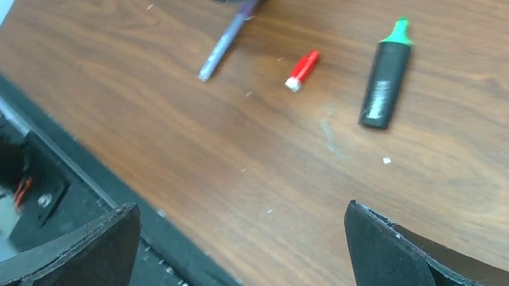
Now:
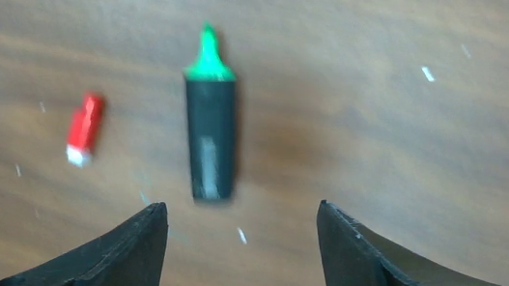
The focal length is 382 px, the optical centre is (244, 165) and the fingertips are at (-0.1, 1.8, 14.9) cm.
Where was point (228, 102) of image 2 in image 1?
[403, 62]
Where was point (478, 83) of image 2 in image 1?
out of view
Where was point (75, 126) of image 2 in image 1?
[299, 64]
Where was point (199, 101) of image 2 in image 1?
[385, 57]
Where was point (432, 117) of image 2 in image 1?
out of view
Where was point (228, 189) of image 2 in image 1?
[386, 121]
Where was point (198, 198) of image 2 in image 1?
[362, 125]
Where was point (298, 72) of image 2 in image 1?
[457, 53]
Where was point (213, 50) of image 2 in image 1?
[403, 29]
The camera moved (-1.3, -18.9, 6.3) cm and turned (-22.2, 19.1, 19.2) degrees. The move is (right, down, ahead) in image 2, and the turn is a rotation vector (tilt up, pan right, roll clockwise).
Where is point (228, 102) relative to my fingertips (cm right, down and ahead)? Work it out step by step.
Same point in image 1: (403, 62)
Lens distortion: small
Without the rotation = (403, 62) rotated by (22.2, -19.1, -19.2) degrees = (212, -145)
Parallax in y = -145 - 102 = -247 px
Pixels from centre = -145 - 165 = -310 px
Depth = (focal length · move down - pixels from centre · move ahead) / parallax = (382 · (-18.9) - (-310) · 6.3) / (-247) = (-7219.8 - (-1953)) / (-247) = -5266.8 / (-247) = 21.3 cm
Right of the camera = (x - centre x) · depth / focal length = (228 - 244) · 21.3 / 382 = -0.9 cm
Down from the camera = (y - centre y) · depth / focal length = (102 - 165) · 21.3 / 382 = -3.5 cm
From the fingertips = (right, down, depth) - fingertips = (-0.9, -3.5, 21.3) - (-0.1, 1.8, 14.9) = (-0.8, -5.3, 6.4) cm
Would closing now pinch that exact spot? no
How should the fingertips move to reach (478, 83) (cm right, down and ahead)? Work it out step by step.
Same point in image 1: out of view, so can't triangulate
Estimated depth ≈ 19.9 cm
Right of the camera ≈ 12.4 cm
Down from the camera ≈ -4.3 cm
From the fingertips = (right, down, depth) - fingertips = (12.4, -4.3, 19.9) - (-0.1, 1.8, 14.9) = (12.5, -6.1, 5.0) cm
Would closing now pinch that exact spot? no
